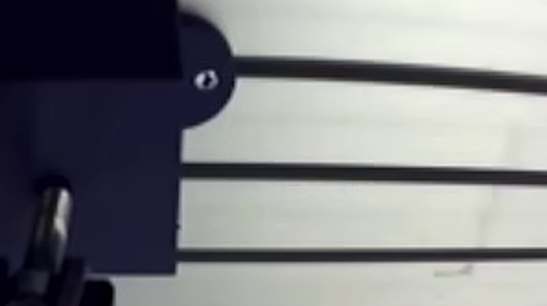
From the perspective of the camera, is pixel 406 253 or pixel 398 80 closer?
pixel 398 80

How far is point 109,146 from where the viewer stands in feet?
0.628

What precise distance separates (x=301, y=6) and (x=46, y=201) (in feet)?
0.382

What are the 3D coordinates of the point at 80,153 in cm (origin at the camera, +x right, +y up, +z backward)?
(-5.4, 0.0, -19.2)

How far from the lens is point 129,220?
20.9cm

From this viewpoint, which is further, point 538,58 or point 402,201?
point 402,201

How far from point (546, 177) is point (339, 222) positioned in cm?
10.4

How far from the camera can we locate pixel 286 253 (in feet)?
1.092

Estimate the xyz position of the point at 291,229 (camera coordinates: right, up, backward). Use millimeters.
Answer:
(8, -34, -317)

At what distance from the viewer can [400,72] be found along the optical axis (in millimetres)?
279

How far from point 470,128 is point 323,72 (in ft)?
0.233

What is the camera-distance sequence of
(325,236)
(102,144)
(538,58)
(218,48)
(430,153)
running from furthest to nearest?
1. (325,236)
2. (430,153)
3. (538,58)
4. (218,48)
5. (102,144)

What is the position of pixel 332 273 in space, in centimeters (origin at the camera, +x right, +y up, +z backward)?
(2.9, -5.8, -33.9)

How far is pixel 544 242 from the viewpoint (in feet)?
1.135

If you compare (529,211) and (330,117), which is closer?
(330,117)

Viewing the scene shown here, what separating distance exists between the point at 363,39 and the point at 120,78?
11.3 cm

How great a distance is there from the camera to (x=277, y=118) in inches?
11.02

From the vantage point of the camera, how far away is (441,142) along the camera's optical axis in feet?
0.974

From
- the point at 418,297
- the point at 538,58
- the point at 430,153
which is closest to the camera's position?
the point at 538,58

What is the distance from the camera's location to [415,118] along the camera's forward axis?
28.8 cm

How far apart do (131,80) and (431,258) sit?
0.212 metres

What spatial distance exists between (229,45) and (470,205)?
0.474 feet

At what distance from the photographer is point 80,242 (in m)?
0.211
